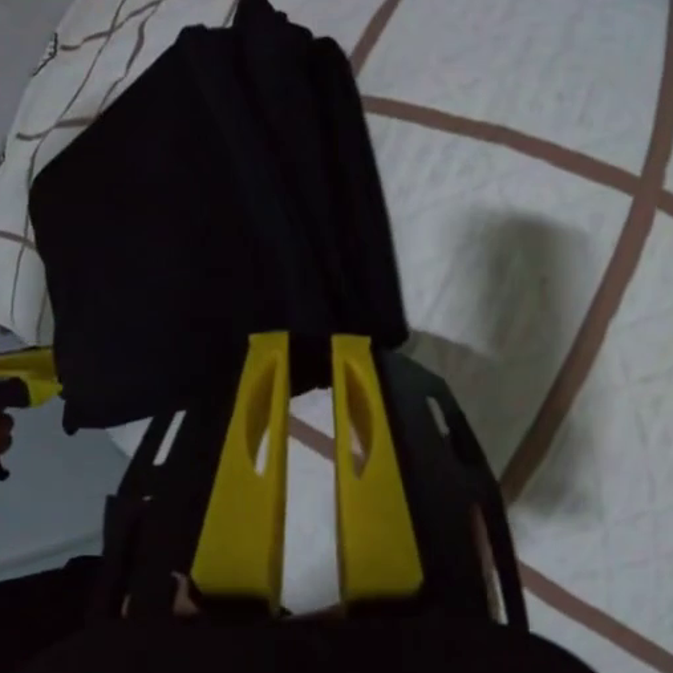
1. Camera-to-point at 591,558 range?
15.9 cm.
2. Camera-to-point at 469,266 range?
20.5 cm.
3. Camera-to-point at 221,246 range?
24.8 cm.
4. Camera-to-point at 591,307 range?
17.4 cm.
